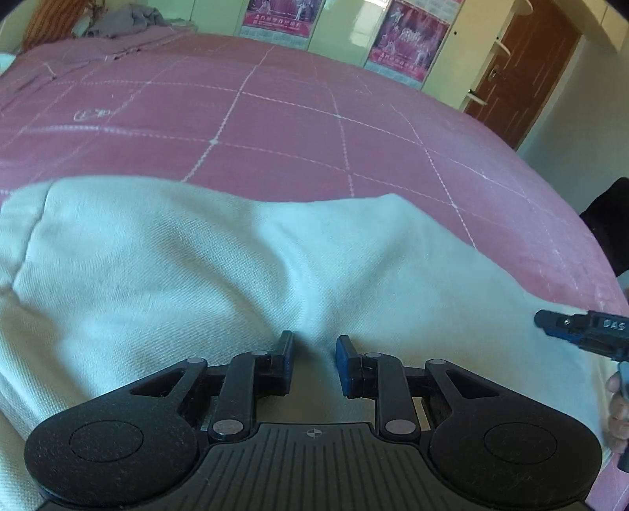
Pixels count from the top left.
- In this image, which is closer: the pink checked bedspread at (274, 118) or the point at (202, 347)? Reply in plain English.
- Looks like the point at (202, 347).
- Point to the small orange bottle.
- There isn't a small orange bottle in this view.
